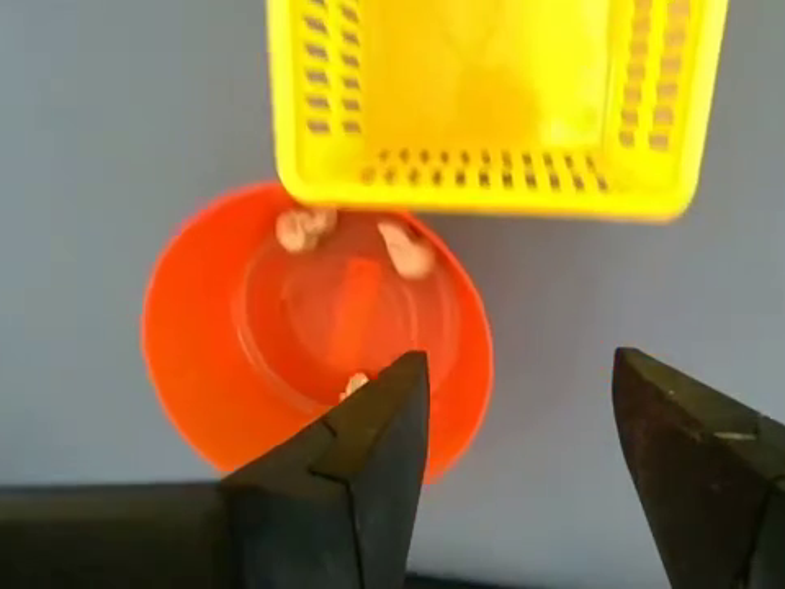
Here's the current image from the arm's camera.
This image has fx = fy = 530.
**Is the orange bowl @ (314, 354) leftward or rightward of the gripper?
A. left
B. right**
A

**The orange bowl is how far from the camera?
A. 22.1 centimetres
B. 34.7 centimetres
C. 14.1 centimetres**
A

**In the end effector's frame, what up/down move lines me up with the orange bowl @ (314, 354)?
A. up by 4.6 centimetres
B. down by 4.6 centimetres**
B

